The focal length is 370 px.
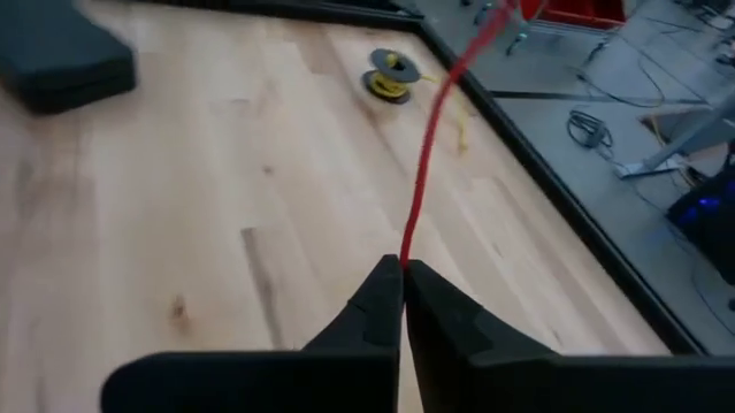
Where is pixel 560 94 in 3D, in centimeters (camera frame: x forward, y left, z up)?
(262.8, -137.1, 79.1)

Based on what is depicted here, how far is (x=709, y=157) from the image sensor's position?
2.556 meters

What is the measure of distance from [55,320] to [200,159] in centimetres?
15.4

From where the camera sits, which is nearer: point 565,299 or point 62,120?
point 62,120

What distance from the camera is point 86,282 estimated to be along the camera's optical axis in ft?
0.761

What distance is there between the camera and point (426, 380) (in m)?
0.081

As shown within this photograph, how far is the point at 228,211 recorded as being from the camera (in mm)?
296

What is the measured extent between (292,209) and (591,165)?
7.542 feet

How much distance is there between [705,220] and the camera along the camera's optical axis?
1912 mm

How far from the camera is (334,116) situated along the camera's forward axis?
0.413 meters

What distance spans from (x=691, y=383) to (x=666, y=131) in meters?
3.629

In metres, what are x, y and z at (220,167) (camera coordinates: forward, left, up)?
(0.320, 0.127, 0.034)

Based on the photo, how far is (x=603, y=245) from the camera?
0.405 metres

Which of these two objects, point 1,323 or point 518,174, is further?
point 518,174

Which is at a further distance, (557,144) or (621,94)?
(621,94)

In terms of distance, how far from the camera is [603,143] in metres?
2.382

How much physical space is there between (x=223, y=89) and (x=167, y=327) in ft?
0.816

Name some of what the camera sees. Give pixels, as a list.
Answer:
- red cord (404, 247)
